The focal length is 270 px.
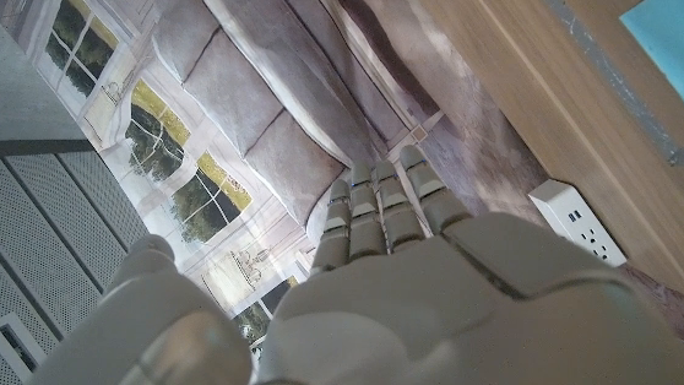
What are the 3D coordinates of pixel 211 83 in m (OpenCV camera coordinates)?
(-0.272, -0.207, 0.563)

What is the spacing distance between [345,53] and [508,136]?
1.123 feet

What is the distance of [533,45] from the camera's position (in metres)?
0.308

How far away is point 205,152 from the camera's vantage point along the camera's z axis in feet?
2.033

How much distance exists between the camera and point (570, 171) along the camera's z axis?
16.86 inches

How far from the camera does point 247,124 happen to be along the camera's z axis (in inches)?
22.47

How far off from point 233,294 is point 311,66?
0.547 meters

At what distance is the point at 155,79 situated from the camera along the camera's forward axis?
0.583 meters

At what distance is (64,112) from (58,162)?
0.763 ft

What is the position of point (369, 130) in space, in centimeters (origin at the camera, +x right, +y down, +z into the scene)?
(5.6, -11.7, 56.6)

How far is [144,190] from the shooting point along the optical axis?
722 millimetres

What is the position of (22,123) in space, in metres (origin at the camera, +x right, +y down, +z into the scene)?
(-1.460, -0.290, 1.222)

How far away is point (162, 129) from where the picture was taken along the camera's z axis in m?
0.655

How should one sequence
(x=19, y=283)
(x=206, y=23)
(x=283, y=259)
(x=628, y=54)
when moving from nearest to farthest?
(x=628, y=54)
(x=206, y=23)
(x=283, y=259)
(x=19, y=283)

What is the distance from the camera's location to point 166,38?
0.560 m

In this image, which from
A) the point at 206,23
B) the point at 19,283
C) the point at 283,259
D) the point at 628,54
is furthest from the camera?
the point at 19,283

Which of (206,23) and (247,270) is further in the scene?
(247,270)

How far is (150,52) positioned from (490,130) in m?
0.716

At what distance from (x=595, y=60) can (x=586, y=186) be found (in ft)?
0.790

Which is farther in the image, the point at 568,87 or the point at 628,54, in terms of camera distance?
the point at 568,87

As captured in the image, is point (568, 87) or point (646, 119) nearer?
point (646, 119)

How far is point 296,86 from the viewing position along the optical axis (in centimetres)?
52.6

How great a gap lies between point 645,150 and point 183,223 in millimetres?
839
